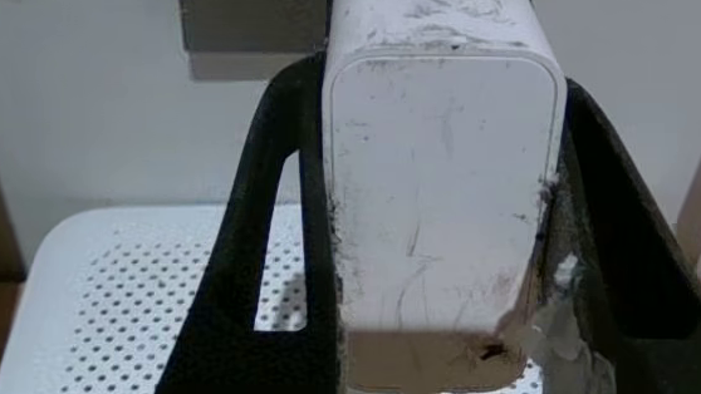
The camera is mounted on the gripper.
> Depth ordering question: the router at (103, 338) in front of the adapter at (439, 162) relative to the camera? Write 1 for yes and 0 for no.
0
